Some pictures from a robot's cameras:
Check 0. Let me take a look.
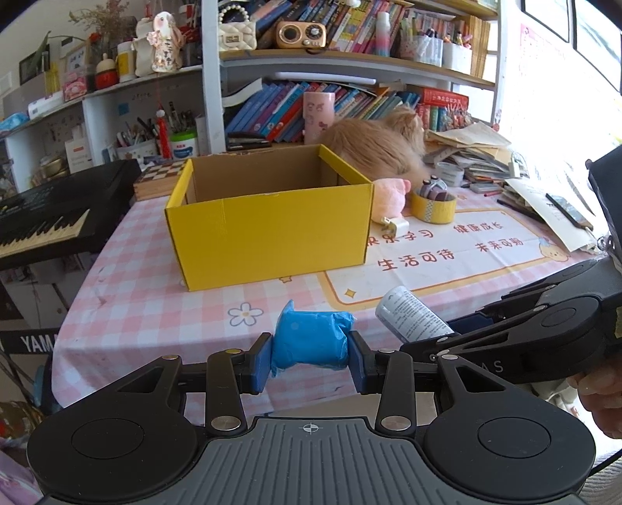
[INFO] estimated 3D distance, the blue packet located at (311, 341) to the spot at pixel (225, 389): 0.062 metres
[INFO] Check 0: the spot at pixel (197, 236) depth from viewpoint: 0.300 metres
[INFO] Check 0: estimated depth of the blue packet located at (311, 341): 0.131 metres
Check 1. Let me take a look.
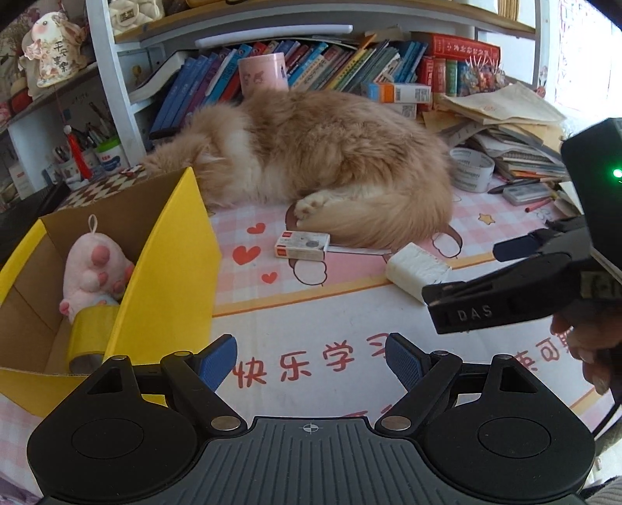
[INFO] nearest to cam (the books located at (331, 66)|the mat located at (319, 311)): the mat
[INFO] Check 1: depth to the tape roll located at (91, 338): 0.154 metres
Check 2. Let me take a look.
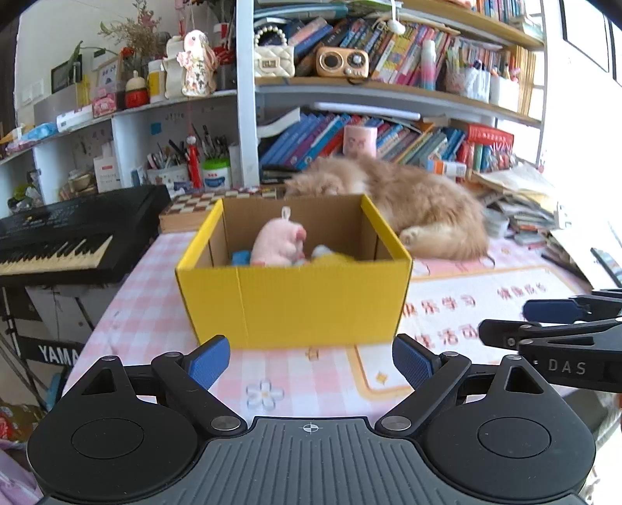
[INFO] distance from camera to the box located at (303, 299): 0.286 metres
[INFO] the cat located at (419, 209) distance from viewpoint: 0.543 metres
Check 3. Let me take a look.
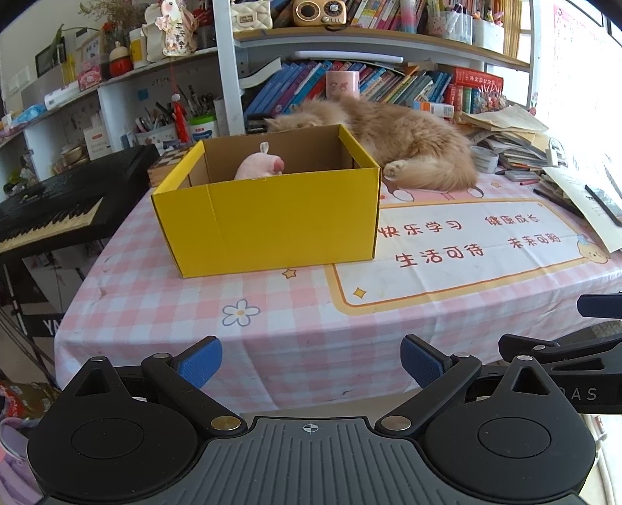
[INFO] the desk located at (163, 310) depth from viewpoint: 0.293 metres
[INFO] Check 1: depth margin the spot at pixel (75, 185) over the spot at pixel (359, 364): 0.336 metres
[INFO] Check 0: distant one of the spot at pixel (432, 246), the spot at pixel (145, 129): the spot at pixel (145, 129)
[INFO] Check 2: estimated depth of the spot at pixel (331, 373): 0.301 metres
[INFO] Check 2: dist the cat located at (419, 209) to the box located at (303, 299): 0.371 metres
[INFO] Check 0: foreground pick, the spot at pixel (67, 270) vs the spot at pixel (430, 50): the spot at pixel (430, 50)
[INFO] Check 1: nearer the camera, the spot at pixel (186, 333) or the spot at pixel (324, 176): the spot at pixel (186, 333)
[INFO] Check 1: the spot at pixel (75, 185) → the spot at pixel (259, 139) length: 0.581 metres
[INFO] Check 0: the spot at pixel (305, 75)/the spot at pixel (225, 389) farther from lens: the spot at pixel (305, 75)
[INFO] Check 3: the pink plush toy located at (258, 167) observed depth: 0.399 metres
